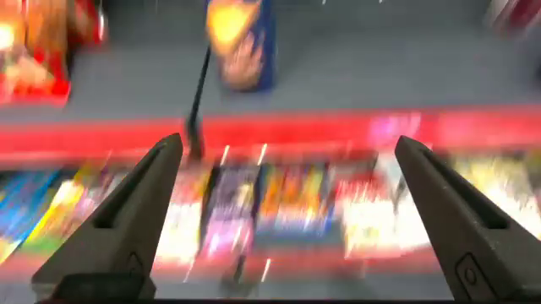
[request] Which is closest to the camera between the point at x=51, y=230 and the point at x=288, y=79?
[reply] The point at x=288, y=79 is the nearer one.
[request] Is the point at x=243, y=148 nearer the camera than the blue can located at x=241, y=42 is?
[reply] no
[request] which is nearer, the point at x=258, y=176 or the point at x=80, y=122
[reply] The nearer one is the point at x=80, y=122.
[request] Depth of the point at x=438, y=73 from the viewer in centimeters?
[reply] I'd say 31.8 centimeters.
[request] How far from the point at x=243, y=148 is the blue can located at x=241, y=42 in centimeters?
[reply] Just about 10.5 centimeters.
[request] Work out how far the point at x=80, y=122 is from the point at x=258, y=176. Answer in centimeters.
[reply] Looks like 45.0 centimeters.
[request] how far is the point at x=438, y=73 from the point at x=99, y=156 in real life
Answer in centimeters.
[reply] Close to 39.9 centimeters.
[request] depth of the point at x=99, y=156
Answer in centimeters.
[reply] I'd say 31.4 centimeters.
